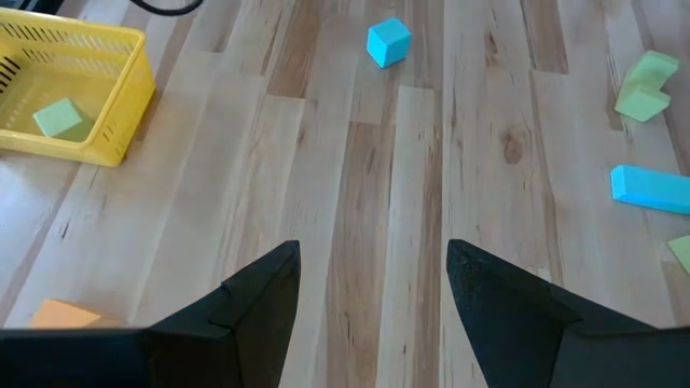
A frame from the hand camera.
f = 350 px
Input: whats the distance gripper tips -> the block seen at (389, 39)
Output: Something like 11.2 inches.
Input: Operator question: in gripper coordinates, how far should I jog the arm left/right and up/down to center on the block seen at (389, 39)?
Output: Move 1.2 inches right and 3.3 inches up.
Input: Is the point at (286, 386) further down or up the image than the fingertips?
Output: The point at (286, 386) is further down in the image.
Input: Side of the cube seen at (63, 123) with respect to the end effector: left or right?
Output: That's left.
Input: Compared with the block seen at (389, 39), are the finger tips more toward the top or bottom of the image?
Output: The finger tips are closer to the bottom edge than the block seen at (389, 39).
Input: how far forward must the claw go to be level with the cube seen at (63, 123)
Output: Estimated 7.3 inches.
